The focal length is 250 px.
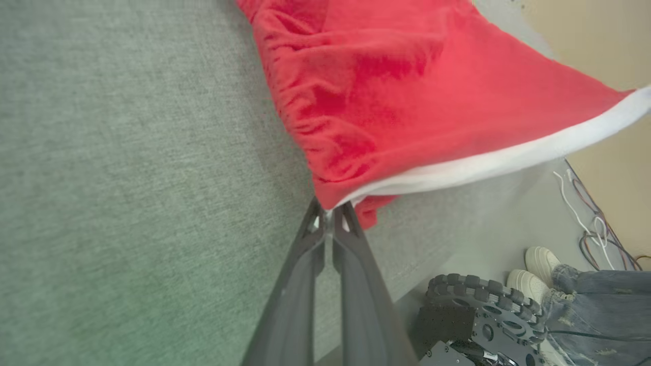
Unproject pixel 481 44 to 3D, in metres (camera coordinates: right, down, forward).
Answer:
(0.134, -0.129, 0.205)

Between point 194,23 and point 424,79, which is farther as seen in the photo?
point 424,79

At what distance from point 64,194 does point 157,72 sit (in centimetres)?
5.9

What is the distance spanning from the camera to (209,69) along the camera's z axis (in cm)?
11.2

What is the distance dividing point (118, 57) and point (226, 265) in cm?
9.5

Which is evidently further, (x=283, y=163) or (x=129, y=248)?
(x=283, y=163)

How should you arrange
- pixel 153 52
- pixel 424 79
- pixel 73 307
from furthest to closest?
pixel 424 79 → pixel 153 52 → pixel 73 307

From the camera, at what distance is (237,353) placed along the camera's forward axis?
0.298ft

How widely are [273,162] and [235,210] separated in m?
0.029

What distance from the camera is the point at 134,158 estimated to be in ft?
0.294

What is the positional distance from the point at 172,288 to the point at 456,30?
274 mm

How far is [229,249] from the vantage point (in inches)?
3.84

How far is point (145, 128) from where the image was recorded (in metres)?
0.094

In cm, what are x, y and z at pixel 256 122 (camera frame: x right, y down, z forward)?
(-3.3, -3.4, 11.7)

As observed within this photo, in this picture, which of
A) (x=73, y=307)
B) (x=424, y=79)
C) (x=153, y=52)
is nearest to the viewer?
(x=73, y=307)

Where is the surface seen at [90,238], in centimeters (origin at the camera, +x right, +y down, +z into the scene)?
(-7.8, 1.5, 7.8)

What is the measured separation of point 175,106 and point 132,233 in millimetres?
54

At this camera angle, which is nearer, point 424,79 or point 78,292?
point 78,292

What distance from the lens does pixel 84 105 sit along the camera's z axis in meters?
0.086

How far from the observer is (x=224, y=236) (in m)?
0.098

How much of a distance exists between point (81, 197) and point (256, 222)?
6.0 cm

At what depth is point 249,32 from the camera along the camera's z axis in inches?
5.04

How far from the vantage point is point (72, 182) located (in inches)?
3.12
